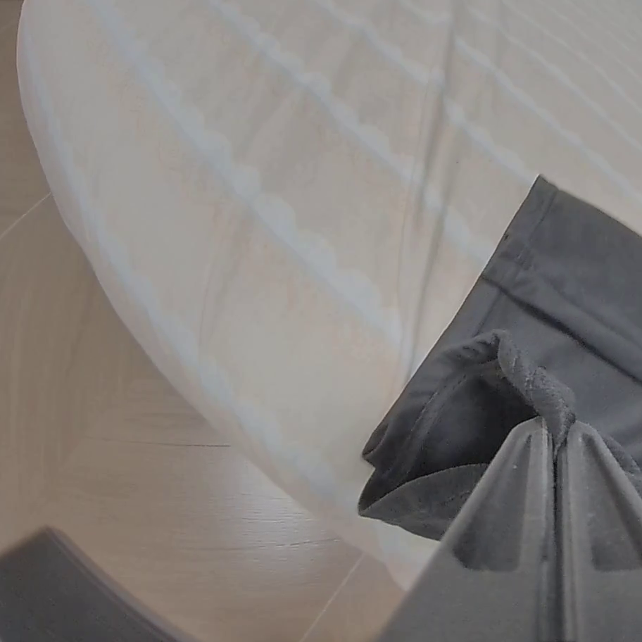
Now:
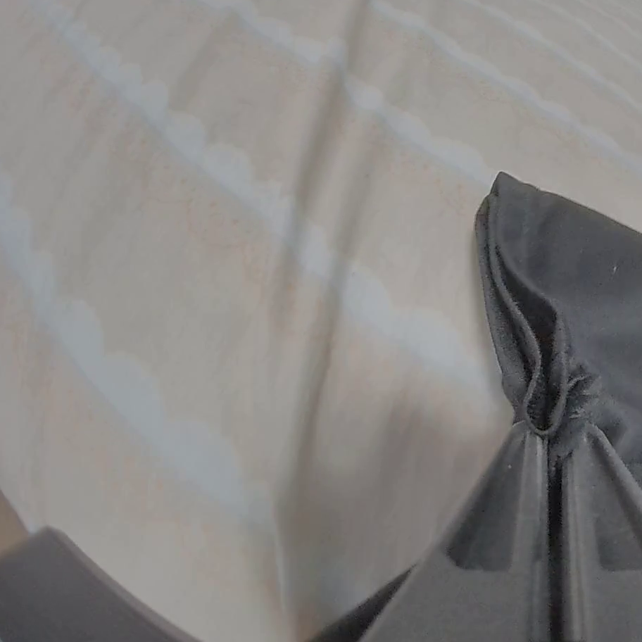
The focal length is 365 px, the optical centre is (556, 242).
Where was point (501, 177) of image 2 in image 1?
[538, 178]
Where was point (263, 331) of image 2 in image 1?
[401, 232]
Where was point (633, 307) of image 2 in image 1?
[602, 263]
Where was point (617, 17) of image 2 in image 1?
[629, 64]
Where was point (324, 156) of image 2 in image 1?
[432, 145]
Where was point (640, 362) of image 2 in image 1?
[602, 294]
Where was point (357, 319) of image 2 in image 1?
[451, 237]
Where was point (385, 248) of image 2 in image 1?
[467, 203]
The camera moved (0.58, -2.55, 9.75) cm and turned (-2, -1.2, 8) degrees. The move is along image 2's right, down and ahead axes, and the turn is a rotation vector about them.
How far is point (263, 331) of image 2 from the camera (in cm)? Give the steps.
In image 1: (401, 232)
Lens distortion: too large to triangulate
Depth ≈ 8.5 cm
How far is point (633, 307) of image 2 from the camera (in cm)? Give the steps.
In image 1: (602, 263)
Lens distortion: small
Without the rotation = (602, 263) rotated by (2, 1.2, -8) degrees = (611, 243)
Disparity in y = 243 − 307 = -64 px
Pixels from centre = 243 − 242 = 1 px
Depth = (focal length × move down − pixels from centre × move ahead) / disparity = (365 × (-2.55) − 1 × 9.75) / (-64) = (-930.75 − 9.75) / (-64) = -940.5 / (-64) = 14.7 cm
